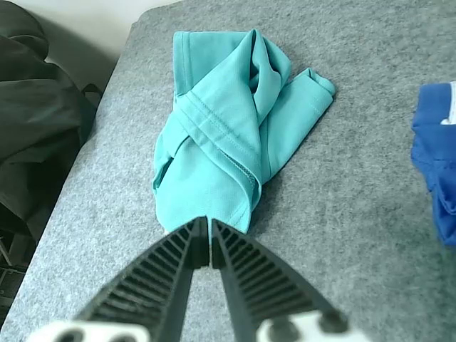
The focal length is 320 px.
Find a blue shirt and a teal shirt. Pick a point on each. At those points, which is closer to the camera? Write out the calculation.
Blue shirt: pixel (434, 164), depth ~ 17.8 cm
Teal shirt: pixel (235, 128), depth ~ 26.4 cm
Depths: 17.8 < 26.4
Closer to the camera: blue shirt
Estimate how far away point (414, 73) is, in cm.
24.0
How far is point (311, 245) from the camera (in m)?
0.225
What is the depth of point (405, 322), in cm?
17.7
